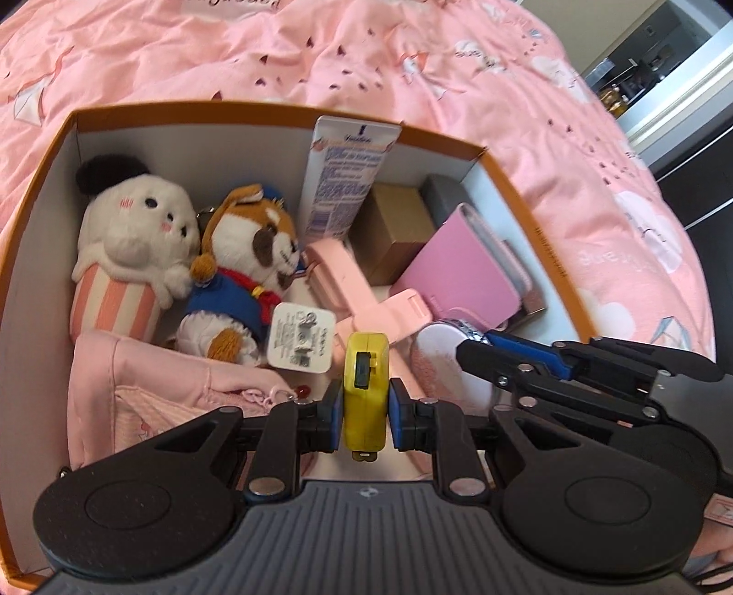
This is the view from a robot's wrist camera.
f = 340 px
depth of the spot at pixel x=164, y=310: 6.6 in.
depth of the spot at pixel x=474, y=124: 12.3 in.
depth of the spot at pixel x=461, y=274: 8.3 in.
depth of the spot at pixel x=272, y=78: 10.4 in.
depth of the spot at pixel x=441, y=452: 2.9 in.
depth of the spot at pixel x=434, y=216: 9.9 in.
